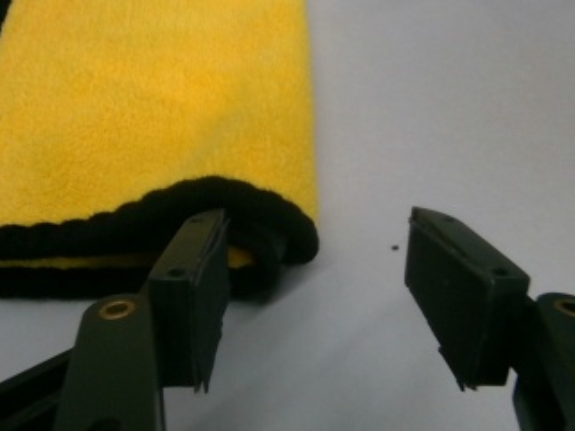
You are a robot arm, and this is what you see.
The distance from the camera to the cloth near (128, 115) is 143 millimeters.
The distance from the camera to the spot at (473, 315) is 74 millimeters.
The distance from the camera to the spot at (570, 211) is 173 millimeters.
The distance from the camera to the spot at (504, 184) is 177 millimeters.
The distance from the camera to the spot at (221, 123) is 143 millimeters.
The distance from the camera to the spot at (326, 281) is 140 millimeters.
